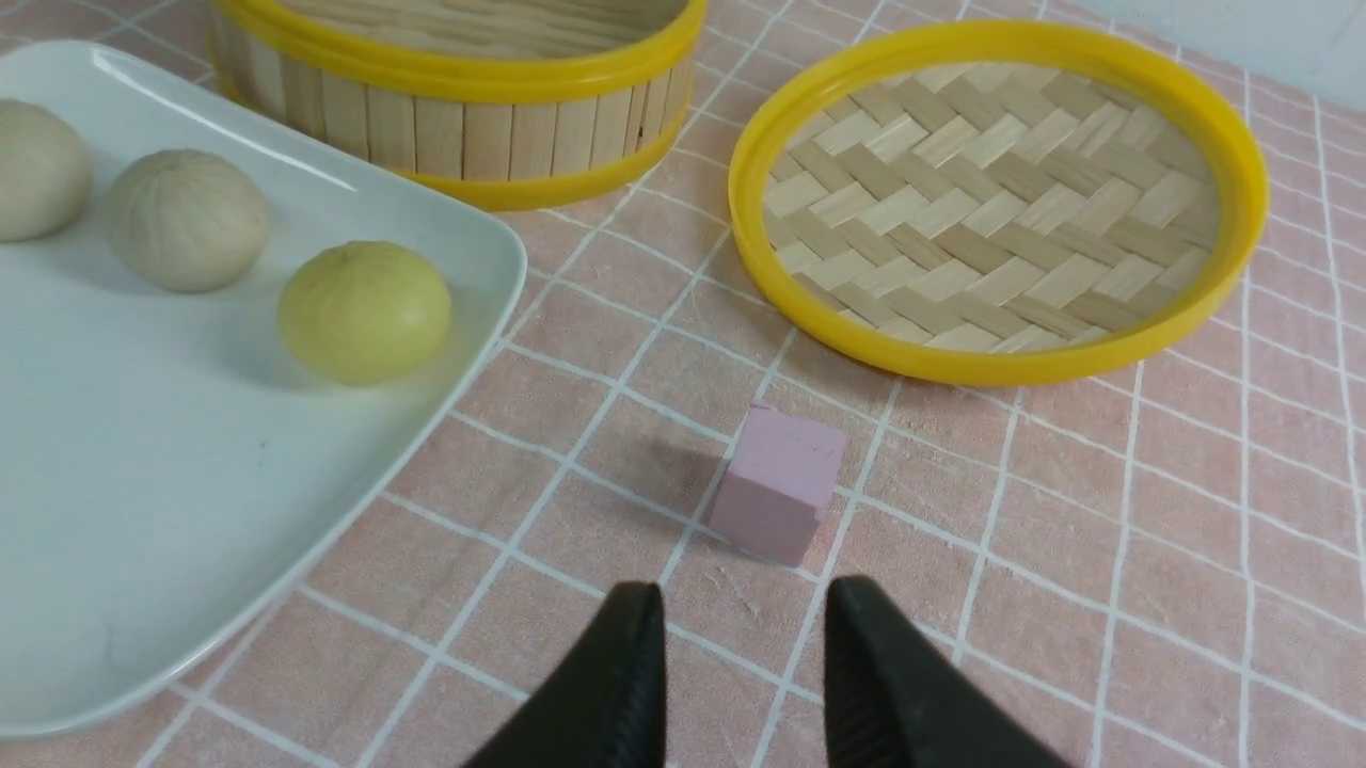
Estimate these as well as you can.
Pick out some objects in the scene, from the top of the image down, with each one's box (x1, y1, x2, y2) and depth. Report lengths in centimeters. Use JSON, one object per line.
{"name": "bamboo steamer basket", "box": [209, 0, 705, 210], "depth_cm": 37.9}
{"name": "bamboo steamer basket", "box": [729, 21, 1269, 386], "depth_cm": 44.6}
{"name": "white tray", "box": [0, 42, 526, 739], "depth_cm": 30.0}
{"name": "round bamboo lid", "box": [763, 62, 1221, 354], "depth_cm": 44.4}
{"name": "beige ball", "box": [0, 99, 94, 242], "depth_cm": 33.4}
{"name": "beige ball", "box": [108, 149, 270, 292], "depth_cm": 32.5}
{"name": "yellow-green ball", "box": [277, 241, 451, 386], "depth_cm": 30.9}
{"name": "pink cube", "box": [708, 403, 847, 567], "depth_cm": 30.4}

